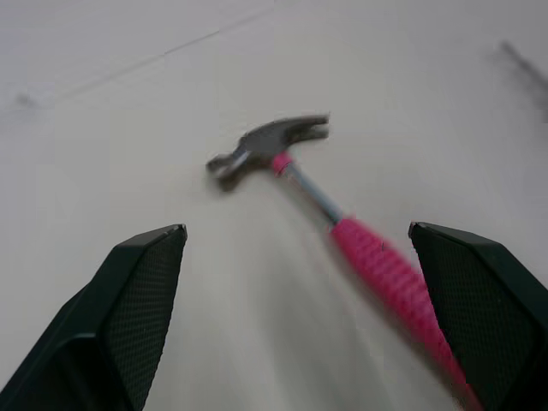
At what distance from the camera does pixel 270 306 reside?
153mm

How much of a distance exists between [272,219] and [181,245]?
8.3 cm

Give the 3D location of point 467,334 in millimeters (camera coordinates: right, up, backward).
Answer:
(44, -28, -73)

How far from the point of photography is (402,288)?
13.8 cm

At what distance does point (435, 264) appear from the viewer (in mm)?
86

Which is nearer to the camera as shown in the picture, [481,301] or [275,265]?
[481,301]

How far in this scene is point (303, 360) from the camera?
13.9cm

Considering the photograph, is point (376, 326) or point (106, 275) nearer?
point (106, 275)

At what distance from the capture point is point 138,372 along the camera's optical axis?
68mm

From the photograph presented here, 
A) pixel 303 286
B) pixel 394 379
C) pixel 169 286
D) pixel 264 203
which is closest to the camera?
pixel 169 286

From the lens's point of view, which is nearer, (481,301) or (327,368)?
(481,301)

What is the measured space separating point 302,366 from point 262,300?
33 millimetres

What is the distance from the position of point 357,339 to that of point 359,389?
0.018 m

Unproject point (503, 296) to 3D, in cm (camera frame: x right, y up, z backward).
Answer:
(4.4, -1.7, -6.2)

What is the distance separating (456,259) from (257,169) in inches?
5.24

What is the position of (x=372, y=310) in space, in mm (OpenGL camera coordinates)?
(44, -44, -144)

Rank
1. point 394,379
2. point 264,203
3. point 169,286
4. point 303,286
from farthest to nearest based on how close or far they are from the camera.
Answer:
1. point 264,203
2. point 303,286
3. point 394,379
4. point 169,286

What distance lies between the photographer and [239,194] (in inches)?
7.42

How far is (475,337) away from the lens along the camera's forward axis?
0.231ft

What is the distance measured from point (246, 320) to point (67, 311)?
100 mm

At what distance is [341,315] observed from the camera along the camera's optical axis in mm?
146

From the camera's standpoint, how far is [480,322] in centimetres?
6.9

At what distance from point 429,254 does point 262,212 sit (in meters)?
0.102
